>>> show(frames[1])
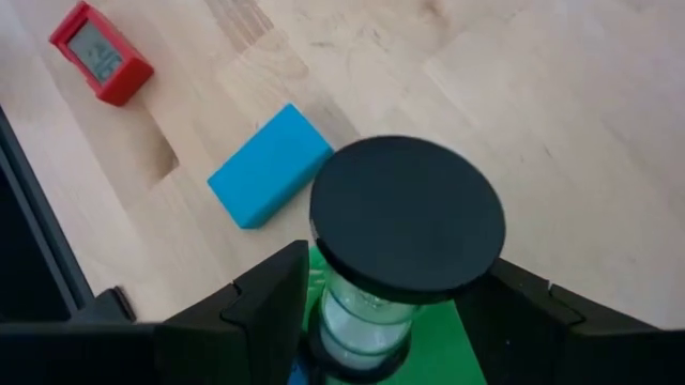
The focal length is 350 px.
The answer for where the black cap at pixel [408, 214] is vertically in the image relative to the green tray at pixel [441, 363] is up.
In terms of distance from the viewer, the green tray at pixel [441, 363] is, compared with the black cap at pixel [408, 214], farther.
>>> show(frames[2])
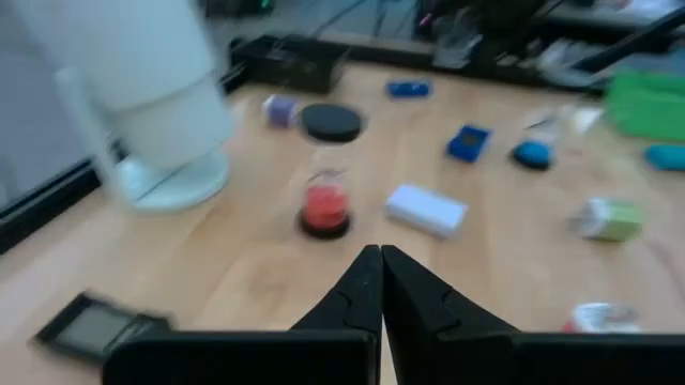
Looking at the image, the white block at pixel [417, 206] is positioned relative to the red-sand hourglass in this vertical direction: down.
